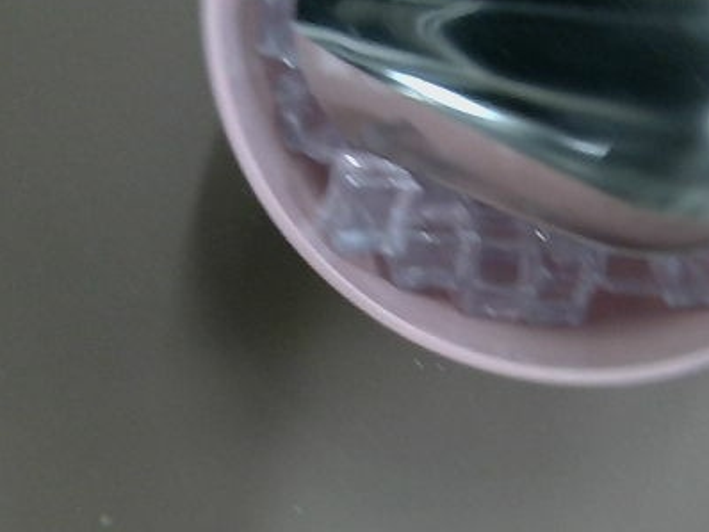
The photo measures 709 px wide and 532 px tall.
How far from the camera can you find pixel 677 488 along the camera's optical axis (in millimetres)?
301

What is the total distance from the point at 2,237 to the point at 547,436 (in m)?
0.213

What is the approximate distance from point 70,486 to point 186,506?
0.042 m

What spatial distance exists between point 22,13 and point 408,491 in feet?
0.737

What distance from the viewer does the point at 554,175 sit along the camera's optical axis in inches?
5.80

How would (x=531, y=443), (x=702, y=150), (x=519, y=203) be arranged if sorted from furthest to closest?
(x=531, y=443), (x=519, y=203), (x=702, y=150)

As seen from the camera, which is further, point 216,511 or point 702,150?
point 216,511

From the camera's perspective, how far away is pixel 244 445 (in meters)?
0.307

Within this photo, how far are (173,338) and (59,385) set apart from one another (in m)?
0.044

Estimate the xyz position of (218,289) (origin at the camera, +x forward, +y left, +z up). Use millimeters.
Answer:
(310, 50, -9)

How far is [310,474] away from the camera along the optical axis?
306mm

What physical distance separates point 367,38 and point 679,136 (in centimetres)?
6.1

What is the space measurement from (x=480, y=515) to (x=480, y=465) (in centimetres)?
1.9

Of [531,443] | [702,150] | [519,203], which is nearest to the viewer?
[702,150]

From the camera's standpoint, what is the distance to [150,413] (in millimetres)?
309

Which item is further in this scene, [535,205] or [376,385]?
[376,385]

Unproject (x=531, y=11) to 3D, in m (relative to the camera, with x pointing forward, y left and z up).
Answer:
(0.144, -0.031, 0.044)

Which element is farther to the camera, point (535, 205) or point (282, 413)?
point (282, 413)

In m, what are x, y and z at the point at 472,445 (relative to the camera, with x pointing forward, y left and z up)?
(0.304, -0.044, -0.068)

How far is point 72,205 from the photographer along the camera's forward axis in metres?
0.314

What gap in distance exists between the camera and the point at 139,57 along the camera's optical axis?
316 mm

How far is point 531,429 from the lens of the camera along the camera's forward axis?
0.304 meters

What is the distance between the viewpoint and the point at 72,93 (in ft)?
1.037
